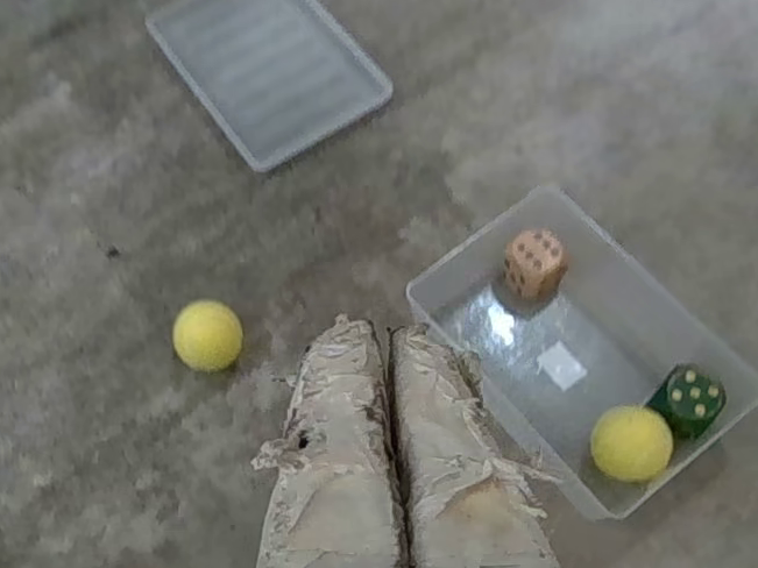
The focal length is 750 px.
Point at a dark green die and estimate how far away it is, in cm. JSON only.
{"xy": [686, 398], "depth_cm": 63.4}
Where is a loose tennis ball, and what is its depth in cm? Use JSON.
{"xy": [206, 335], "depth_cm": 69.0}
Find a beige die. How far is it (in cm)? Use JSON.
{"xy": [535, 261], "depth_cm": 69.4}
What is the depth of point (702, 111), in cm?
79.6
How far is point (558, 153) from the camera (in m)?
0.79
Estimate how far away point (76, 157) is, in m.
0.84
